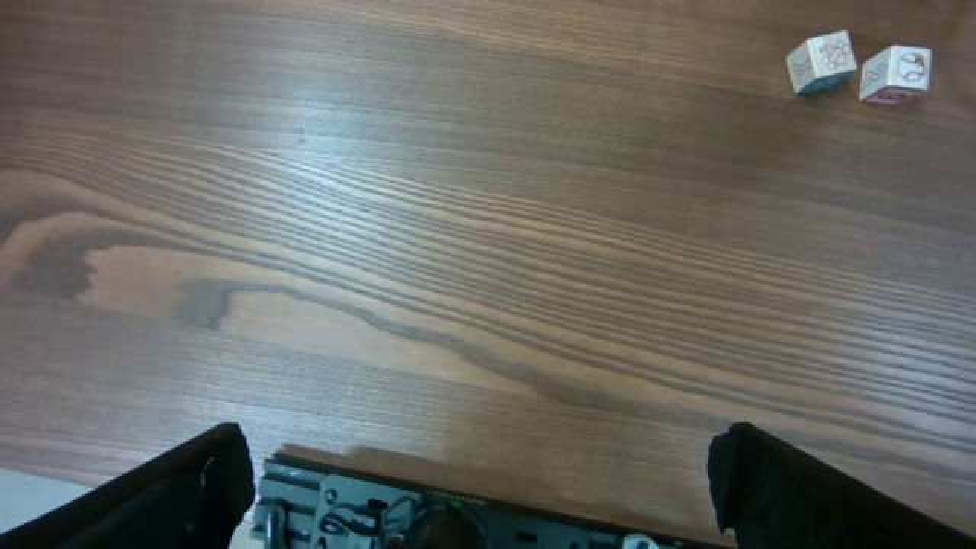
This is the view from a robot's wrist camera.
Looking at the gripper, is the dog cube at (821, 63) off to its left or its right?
right
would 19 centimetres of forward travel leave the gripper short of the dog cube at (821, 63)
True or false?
true
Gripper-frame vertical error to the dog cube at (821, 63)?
up: 5.4 centimetres
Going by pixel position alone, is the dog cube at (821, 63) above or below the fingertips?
above
